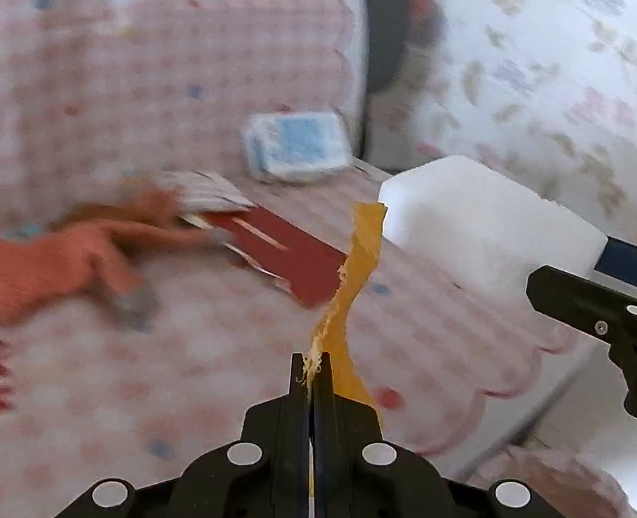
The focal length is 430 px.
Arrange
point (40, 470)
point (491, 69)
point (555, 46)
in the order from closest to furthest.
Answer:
point (40, 470), point (555, 46), point (491, 69)

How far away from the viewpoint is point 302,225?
390mm

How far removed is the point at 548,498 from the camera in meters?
0.42

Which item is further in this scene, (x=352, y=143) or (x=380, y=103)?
(x=380, y=103)

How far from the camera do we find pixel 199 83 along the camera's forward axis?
400 millimetres

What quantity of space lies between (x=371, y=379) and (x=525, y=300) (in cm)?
10.9

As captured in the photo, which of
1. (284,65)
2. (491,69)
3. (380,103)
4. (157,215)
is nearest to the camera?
(157,215)

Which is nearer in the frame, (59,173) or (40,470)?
(40,470)

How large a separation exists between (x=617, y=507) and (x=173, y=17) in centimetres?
71.8

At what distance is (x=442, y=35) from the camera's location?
660 millimetres

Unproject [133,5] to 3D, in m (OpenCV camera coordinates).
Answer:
(-0.168, -0.234, 0.320)

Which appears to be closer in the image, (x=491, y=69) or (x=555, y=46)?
(x=555, y=46)

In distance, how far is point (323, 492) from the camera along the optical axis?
7.1 cm

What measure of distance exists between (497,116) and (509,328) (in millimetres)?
477

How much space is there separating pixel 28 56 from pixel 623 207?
0.77 meters

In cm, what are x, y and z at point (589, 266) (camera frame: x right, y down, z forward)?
(12.3, 0.3, 16.8)

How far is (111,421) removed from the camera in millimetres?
176

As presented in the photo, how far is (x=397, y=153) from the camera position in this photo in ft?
2.67

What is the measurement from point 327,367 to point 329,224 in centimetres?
29.5

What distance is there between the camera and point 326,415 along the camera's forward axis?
0.296 feet

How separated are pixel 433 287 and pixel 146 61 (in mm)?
329

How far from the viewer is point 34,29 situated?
264 mm

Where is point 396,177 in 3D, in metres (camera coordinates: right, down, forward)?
(0.038, -0.039, 0.202)
